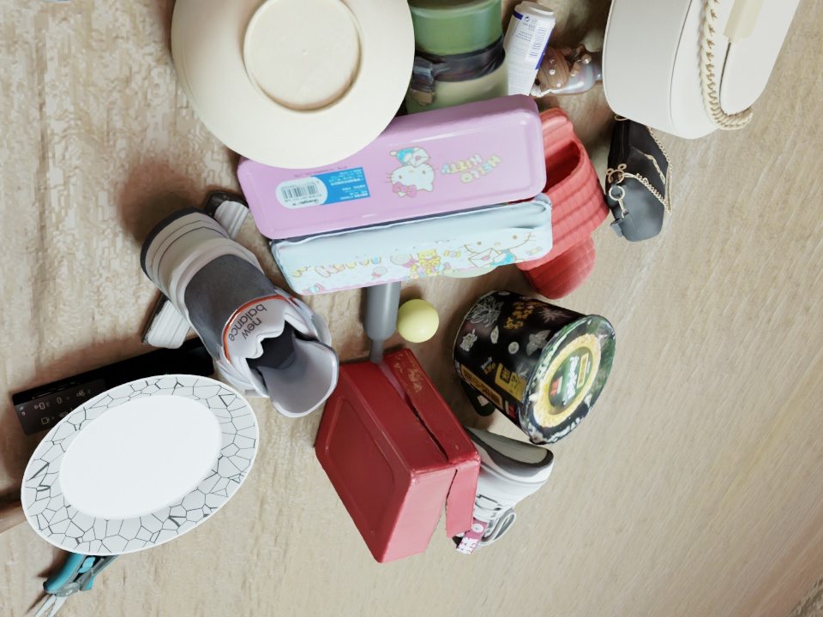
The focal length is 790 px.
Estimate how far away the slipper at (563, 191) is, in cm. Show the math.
Edges: (566, 113), (538, 294)
Real size across the view ≈ 16.9 cm
Size in the image = √((566 − 538)² + (294 − 113)²) = 183 px
Depth = focal length × real size / size in the image = 790 × 16.9 / 183 = 73.0 cm
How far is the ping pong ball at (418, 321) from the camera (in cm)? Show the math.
Edges: (418, 298), (418, 343)
Real size across the view ≈ 4.1 cm
Size in the image = 343 − 298 = 45 px
Depth = focal length × real size / size in the image = 790 × 4.1 / 45 = 72.0 cm
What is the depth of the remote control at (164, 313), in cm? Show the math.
Edges: (234, 193), (159, 347)
Real size across the view ≈ 12.8 cm
Size in the image = √((234 − 159)² + (347 − 193)²) = 171 px
Depth = focal length × real size / size in the image = 790 × 12.8 / 171 = 59.1 cm
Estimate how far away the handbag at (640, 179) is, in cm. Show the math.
Edges: (633, 121), (635, 241)
Real size across the view ≈ 10.9 cm
Size in the image = √((635 − 633)² + (241 − 121)²) = 120 px
Depth = focal length × real size / size in the image = 790 × 10.9 / 120 = 71.8 cm
